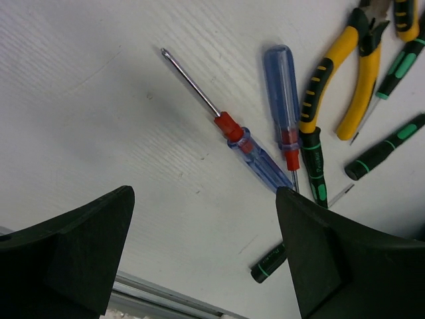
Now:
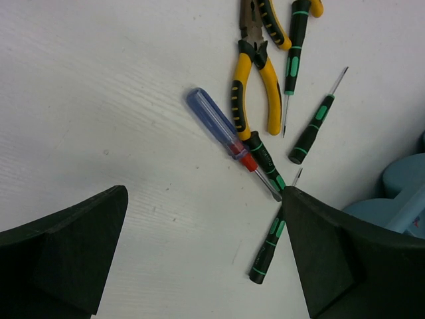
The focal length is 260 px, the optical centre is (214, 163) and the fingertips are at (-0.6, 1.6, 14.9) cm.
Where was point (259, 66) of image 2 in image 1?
[363, 51]
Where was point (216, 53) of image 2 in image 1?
[318, 15]
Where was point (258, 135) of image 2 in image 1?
[319, 135]
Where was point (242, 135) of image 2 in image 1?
[303, 126]
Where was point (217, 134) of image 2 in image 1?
[277, 111]
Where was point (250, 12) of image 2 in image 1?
out of view
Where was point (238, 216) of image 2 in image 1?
[262, 211]
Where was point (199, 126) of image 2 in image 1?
[261, 97]
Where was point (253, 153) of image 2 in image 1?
[305, 152]
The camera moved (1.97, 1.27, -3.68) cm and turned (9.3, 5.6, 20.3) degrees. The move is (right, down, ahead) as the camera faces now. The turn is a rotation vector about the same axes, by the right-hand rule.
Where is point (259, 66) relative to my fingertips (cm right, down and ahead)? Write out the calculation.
In image 1: (363, 51)
Lens distortion: small
Corrected for the turn = (363, 51) rotated by (-9.3, -5.6, -20.3) degrees = (288, 66)
Disparity in x = 288 - 259 = 29 px
Pixels from centre = 288 - 214 = 74 px
Depth = (focal length · move right - pixels from centre · move ahead) / disparity = (260 · 1.97 - 74 · (-3.68)) / 29 = (512.2 - (-272.32)) / 29 = 784.52 / 29 = 27.1 cm
Right of the camera = (x - centre x) · depth / focal length = (259 - 214) · 27.1 / 260 = 4.7 cm
Down from the camera = (y - centre y) · depth / focal length = (66 - 163) · 27.1 / 260 = -10.1 cm
Offset = (right, down, depth) - fingertips = (4.7, -10.1, 27.1) - (-0.6, 1.6, 14.9) = (5.3, -11.7, 12.2) cm
Between the fingers? no
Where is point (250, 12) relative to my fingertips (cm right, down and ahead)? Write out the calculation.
In image 1: out of view, so can't triangulate
Depth by eye ≈ 24.6 cm
Right of the camera = (x - centre x) · depth / focal length = (250 - 214) · 24.6 / 260 = 3.4 cm
Down from the camera = (y - centre y) · depth / focal length = (12 - 163) · 24.6 / 260 = -14.3 cm
Offset = (right, down, depth) - fingertips = (3.4, -14.3, 24.6) - (-0.6, 1.6, 14.9) = (4.0, -15.9, 9.7) cm
Between the fingers? no
